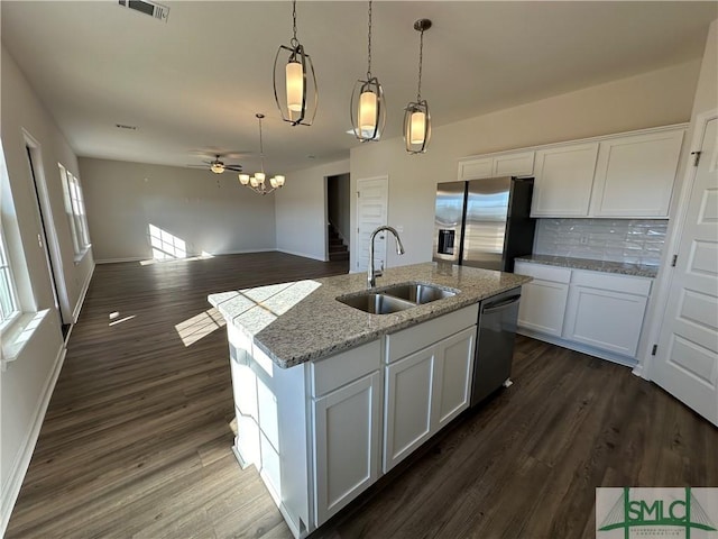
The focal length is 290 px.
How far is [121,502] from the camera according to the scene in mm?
1441

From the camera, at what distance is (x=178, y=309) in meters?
4.28

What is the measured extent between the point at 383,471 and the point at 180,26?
3158 mm

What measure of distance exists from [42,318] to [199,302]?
2.36 m

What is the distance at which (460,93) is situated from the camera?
128 inches

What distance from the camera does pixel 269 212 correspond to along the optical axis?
34.3 feet

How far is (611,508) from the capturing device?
1.46 meters

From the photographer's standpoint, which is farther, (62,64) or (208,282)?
(208,282)

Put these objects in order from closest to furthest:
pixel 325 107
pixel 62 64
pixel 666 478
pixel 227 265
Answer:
pixel 666 478 < pixel 62 64 < pixel 325 107 < pixel 227 265

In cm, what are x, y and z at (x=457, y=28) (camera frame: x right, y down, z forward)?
(71, -175, 213)

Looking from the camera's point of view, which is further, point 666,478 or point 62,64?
point 62,64

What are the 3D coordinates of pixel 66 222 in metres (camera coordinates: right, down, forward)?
(-4.15, -0.66, 4.16)

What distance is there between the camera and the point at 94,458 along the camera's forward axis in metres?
1.70

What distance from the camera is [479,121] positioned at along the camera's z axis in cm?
401

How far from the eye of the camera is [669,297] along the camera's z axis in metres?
2.36

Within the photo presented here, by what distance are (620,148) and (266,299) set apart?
11.3 feet

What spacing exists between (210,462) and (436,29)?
10.6 feet

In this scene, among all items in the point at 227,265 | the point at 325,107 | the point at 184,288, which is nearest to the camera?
the point at 325,107

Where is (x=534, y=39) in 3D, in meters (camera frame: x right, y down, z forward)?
(1.35, -1.76, 2.25)

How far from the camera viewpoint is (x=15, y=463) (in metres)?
1.55

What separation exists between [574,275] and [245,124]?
4.66m

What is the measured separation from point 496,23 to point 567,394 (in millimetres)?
2831

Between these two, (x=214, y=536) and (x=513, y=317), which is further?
(x=513, y=317)
